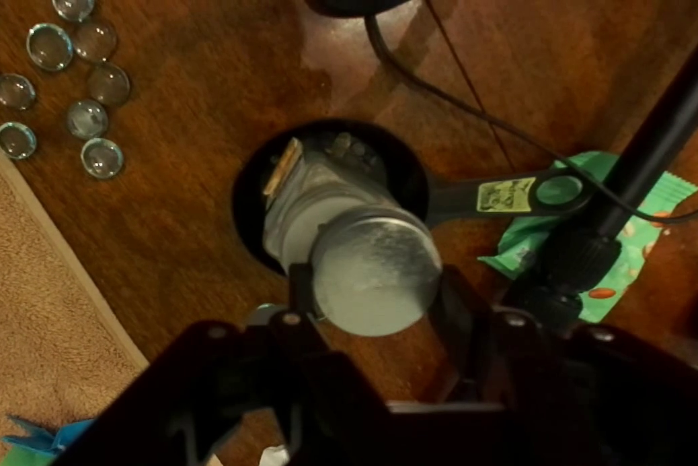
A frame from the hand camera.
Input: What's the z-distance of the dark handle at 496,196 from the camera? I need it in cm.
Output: roughly 23.2 centimetres
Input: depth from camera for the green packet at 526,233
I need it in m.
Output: roughly 0.269 metres
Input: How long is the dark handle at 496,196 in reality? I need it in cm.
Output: roughly 8.1 centimetres
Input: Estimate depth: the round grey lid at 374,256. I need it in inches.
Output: roughly 6.3 inches
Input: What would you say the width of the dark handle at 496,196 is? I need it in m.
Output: roughly 0.020 metres
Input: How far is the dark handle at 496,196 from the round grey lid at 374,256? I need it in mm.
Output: roughly 106 millimetres
